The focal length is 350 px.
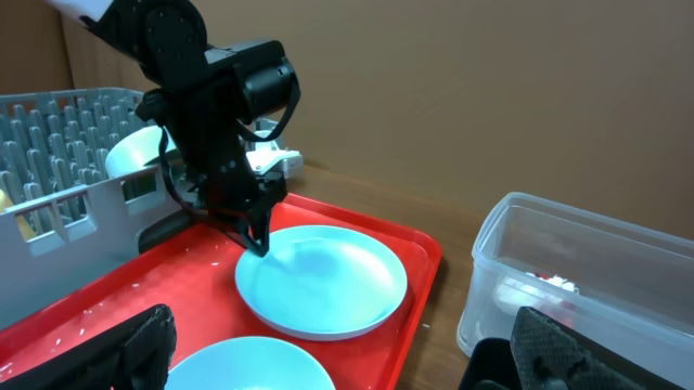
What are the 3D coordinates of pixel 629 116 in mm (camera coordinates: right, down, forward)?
(381, -103, 463)

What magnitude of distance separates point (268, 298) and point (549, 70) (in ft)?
1.562

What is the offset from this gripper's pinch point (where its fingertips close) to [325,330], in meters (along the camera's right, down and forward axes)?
(-0.016, 0.092, 0.231)

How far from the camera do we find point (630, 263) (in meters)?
0.373

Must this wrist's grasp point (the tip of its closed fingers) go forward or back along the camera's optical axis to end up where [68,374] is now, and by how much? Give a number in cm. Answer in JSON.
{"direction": "back", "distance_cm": 3.5}

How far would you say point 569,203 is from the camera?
20.99 inches

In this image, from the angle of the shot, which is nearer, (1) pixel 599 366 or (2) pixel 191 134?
(1) pixel 599 366

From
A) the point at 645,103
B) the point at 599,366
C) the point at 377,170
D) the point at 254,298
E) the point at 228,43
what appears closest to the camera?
the point at 599,366

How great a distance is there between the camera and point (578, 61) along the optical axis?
46.8 centimetres

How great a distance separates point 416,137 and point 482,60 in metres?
0.156

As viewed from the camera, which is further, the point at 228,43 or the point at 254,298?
the point at 228,43

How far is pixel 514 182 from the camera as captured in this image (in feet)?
1.838

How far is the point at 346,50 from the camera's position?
2.013ft

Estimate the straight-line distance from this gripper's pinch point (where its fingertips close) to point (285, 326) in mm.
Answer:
244

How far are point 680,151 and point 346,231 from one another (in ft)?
1.460

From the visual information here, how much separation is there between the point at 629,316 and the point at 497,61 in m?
0.392

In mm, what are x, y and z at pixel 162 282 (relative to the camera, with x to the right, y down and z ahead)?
(-193, 94, 371)

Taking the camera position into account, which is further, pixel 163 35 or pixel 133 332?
pixel 163 35

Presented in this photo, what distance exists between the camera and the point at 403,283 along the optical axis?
384 mm

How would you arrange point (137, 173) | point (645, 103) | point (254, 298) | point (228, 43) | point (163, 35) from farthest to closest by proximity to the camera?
point (228, 43), point (645, 103), point (137, 173), point (254, 298), point (163, 35)

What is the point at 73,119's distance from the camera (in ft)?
2.286

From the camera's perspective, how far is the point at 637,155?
1.556ft

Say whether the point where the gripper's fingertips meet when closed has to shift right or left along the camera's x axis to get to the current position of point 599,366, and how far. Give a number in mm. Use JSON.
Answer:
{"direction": "right", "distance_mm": 47}

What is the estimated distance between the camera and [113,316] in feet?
1.062

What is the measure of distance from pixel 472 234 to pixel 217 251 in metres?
0.363

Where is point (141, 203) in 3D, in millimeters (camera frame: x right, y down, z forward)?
(-231, 10, 399)

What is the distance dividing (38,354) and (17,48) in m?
0.792
